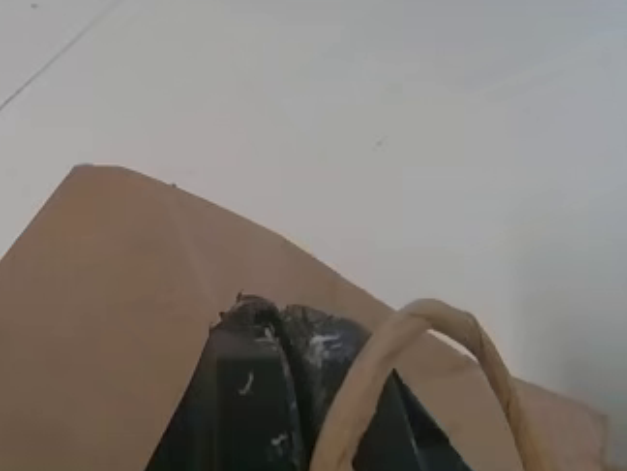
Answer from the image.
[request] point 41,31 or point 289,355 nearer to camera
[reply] Point 289,355 is closest.
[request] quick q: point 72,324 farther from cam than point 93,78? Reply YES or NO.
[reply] NO
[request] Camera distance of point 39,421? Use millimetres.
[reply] The depth is 112 millimetres.
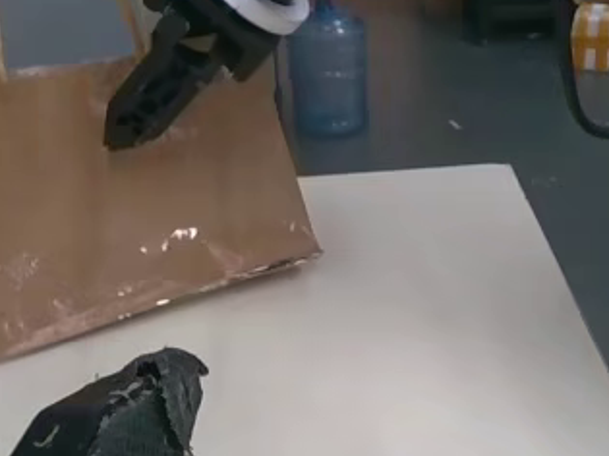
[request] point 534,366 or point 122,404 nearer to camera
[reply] Point 122,404 is closest.
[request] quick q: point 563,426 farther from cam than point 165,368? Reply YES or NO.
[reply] YES
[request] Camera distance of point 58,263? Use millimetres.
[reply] The depth is 408 millimetres.
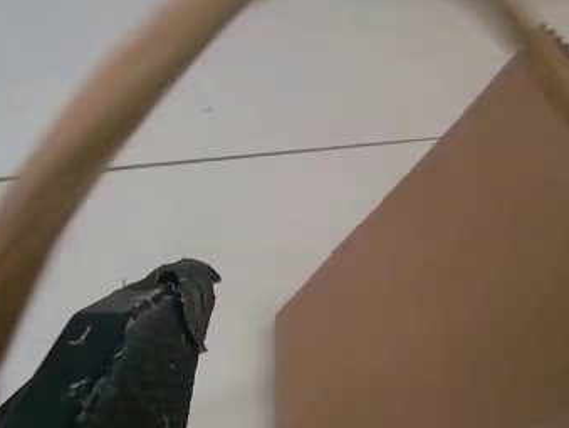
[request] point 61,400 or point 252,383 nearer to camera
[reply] Point 61,400 is closest.
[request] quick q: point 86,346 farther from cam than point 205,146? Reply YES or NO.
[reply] NO
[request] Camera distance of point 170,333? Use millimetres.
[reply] The depth is 88 millimetres.
